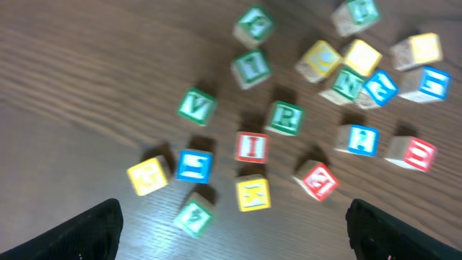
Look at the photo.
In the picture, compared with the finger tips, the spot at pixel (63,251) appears lower.
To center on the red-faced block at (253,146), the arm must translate right.
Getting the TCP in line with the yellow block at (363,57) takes 141 mm right and 32 mm up.
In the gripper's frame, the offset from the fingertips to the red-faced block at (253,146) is 21 mm right, 49 mm down and 138 mm forward.
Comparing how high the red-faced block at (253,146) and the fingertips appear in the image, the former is higher.
